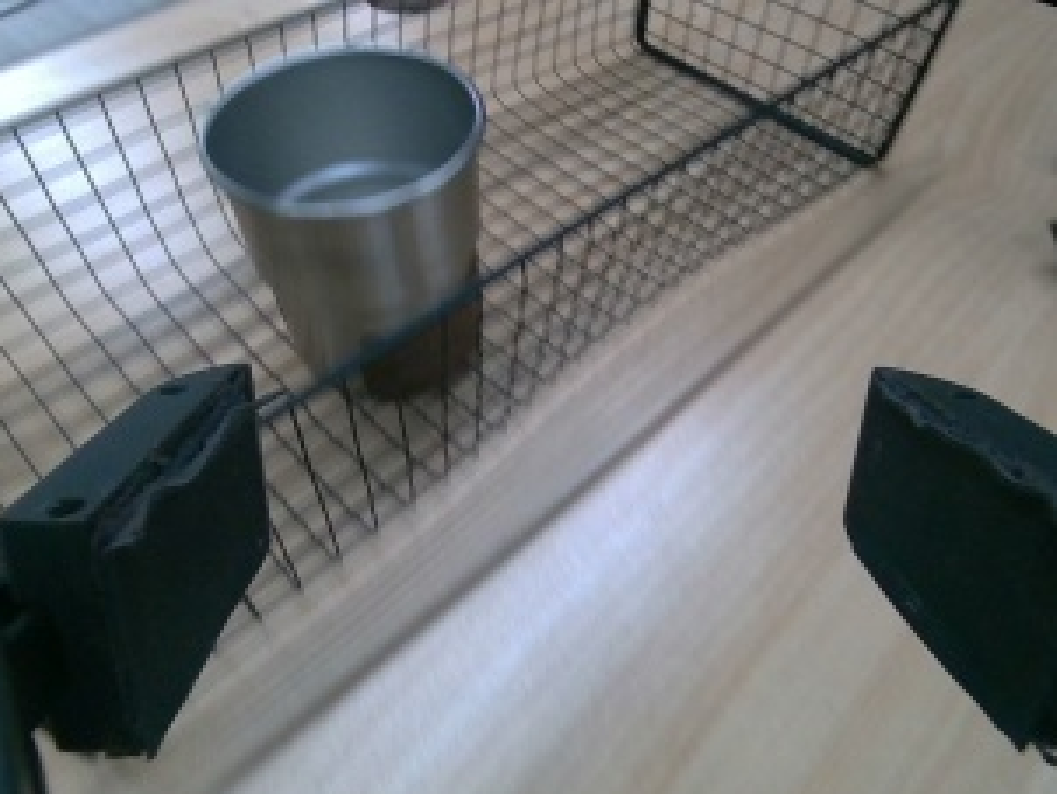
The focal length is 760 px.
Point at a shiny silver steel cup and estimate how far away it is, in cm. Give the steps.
Pixel: (344, 134)
Opposite edges: (305, 56), (432, 310)
Size in pixels = √((432 - 305)² + (310 - 56)²) = 284 px
Actual size ≈ 8.8 cm
Depth = focal length · actual size / size in pixels = 760 · 8.8 / 284 = 23.5 cm
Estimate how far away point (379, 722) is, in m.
0.194
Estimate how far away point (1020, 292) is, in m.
0.290
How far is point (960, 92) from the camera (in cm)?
37.5
